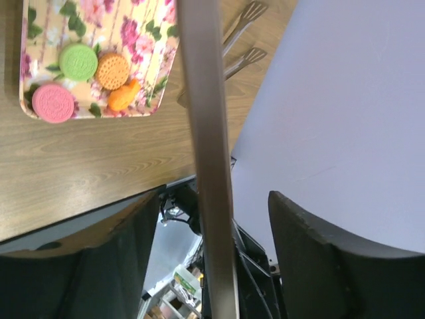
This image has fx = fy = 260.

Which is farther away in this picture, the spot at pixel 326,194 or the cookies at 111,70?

the spot at pixel 326,194

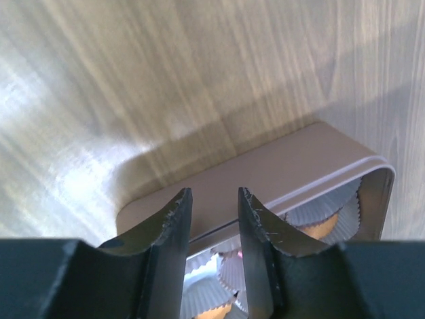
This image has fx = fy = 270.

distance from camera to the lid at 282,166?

17.5 cm

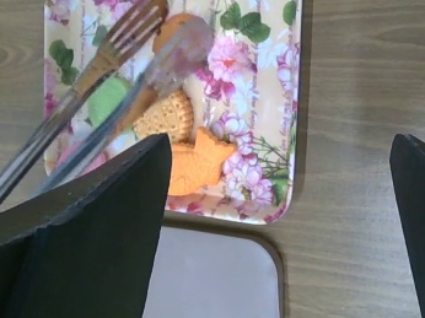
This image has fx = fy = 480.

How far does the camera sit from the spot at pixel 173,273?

36.8 cm

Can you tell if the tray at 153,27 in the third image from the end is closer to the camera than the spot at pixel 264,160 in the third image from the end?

yes

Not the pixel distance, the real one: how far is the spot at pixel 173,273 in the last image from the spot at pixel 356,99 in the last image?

18.6 cm

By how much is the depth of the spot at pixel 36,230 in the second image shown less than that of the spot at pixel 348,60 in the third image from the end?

54.6 cm

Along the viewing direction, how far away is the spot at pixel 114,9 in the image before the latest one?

12.3 cm

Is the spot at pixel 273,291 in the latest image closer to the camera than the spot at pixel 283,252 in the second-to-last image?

no

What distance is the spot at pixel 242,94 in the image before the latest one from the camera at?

16.9 cm

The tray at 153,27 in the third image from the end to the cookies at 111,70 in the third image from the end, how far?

9.2 cm

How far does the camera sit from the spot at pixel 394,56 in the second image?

19.6 cm

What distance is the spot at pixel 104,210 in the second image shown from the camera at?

17.8 cm

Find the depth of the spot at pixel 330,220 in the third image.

30.3 cm

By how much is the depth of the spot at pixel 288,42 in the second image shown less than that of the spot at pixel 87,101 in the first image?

18.8 cm

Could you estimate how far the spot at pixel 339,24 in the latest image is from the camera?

28.3 cm

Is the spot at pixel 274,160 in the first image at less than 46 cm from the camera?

no

